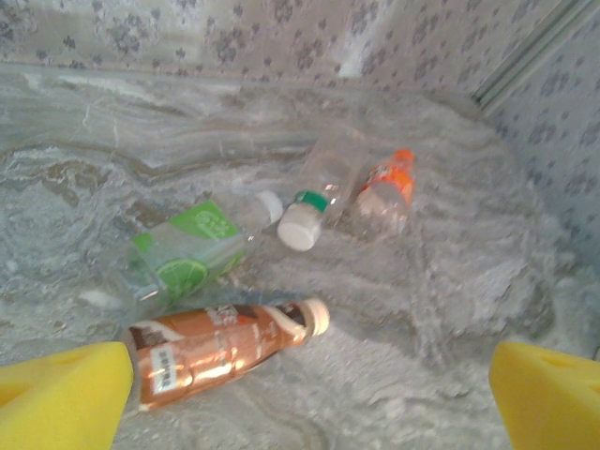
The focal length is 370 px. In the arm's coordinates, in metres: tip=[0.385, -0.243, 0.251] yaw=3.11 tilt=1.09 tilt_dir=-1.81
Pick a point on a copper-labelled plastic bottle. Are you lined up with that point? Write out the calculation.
Copper-labelled plastic bottle: at (184, 353)
Where the gripper would land if lowered straight down: (191, 437)
Offset right in the image ≈ -0.020 m
Offset up in the image ≈ 0.042 m
Image right, in the arm's axes = (cos(yaw), sin(yaw)) = (cos(3.11), sin(3.11)) = (-1.000, 0.032)
Image up, in the arm's axes = (-sin(yaw), cos(yaw)) = (-0.032, -1.000)
Move = offset right * image right + offset up * image up = -0.020 * (-1.000, 0.032) + 0.042 * (-0.032, -1.000) = (0.019, -0.043) m
Goal = tip + move = (0.385, -0.243) + (0.019, -0.043) = (0.404, -0.286) m
Distance to move = sqrt(0.019^2 + (-0.043)^2) = 0.047 m
Lined up (within 0.02 m)? 0.047 >= 0.02, so no
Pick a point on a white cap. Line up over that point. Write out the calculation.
White cap: at (298, 230)
Where the gripper would land if lowered straight down: (191, 437)
Offset right in the image ≈ 0.063 m
Offset up in the image ≈ 0.170 m
Image right, in the arm's axes = (cos(yaw), sin(yaw)) = (cos(3.11), sin(3.11)) = (-1.000, 0.032)
Image up, in the arm's axes = (-sin(yaw), cos(yaw)) = (-0.032, -1.000)
Move = offset right * image right + offset up * image up = 0.063 * (-1.000, 0.032) + 0.170 * (-0.032, -1.000) = (-0.068, -0.168) m
Goal = tip + move = (0.385, -0.243) + (-0.068, -0.168) = (0.317, -0.411) m
Distance to move = sqrt((-0.068)^2 + (-0.168)^2) = 0.181 m
Lined up before the move (within 0.02 m)? 0.181 >= 0.02, so no
